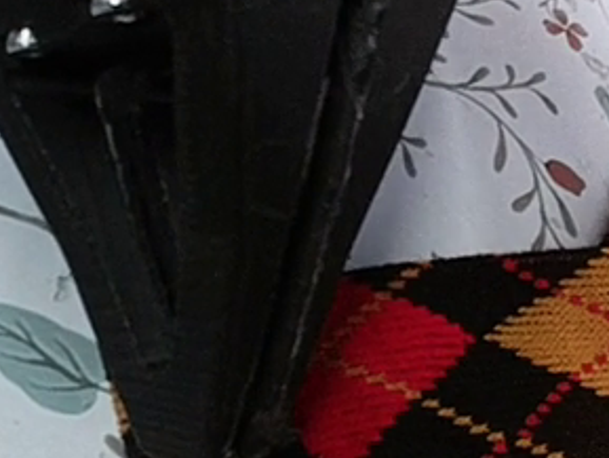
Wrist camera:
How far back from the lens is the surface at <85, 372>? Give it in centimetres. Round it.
Somewhere near 12 cm.
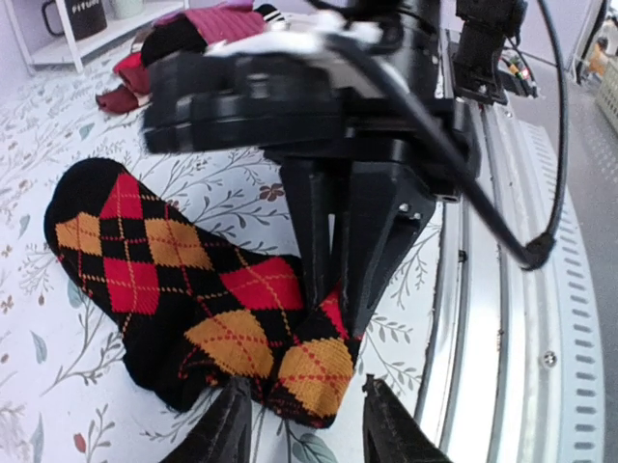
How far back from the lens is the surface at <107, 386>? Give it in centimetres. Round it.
Somewhere near 14 cm.
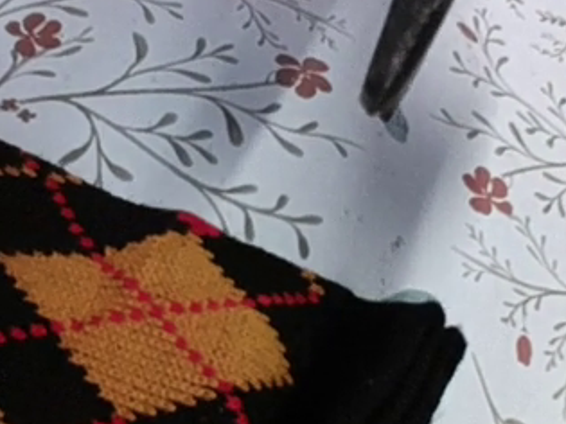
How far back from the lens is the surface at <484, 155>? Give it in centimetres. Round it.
Somewhere near 18 cm.
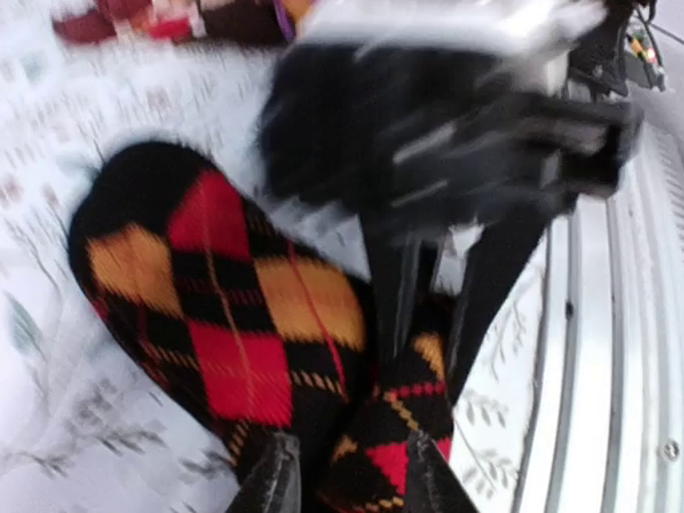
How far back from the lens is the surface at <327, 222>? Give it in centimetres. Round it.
Somewhere near 22 cm.
